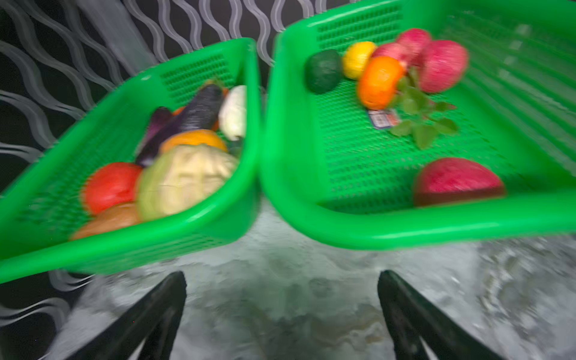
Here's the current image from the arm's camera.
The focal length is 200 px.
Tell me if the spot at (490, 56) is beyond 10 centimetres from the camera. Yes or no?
Yes.
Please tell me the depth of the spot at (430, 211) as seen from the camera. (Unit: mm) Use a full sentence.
From where the picture was taken, the spot at (430, 211) is about 90 millimetres away.
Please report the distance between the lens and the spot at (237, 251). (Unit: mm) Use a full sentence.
The camera is separated from the spot at (237, 251) by 207 millimetres.
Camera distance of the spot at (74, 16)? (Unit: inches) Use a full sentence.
Looking through the camera, the spot at (74, 16) is about 12.4 inches away.
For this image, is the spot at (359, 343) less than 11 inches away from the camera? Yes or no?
Yes.
